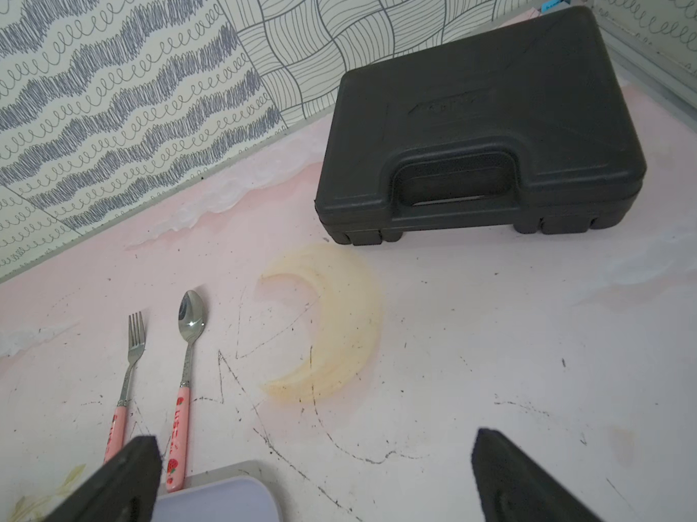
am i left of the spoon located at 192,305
No.
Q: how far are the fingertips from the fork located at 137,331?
Roughly 38.4 cm.
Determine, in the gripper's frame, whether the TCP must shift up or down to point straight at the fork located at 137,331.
Down.
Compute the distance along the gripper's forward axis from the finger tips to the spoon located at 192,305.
Roughly 25.3 cm.
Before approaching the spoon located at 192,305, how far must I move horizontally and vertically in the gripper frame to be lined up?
13.5 cm left, then 12.6 cm down.
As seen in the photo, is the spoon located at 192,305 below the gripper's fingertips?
No.
